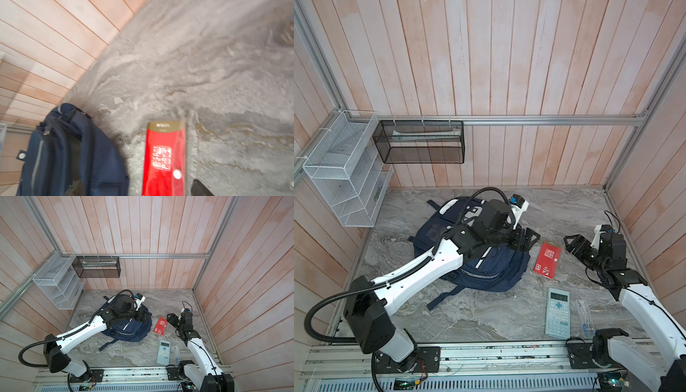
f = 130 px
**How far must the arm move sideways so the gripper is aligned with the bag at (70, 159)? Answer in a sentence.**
It's 4.8 in left.

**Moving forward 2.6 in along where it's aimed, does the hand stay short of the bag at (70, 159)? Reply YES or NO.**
YES

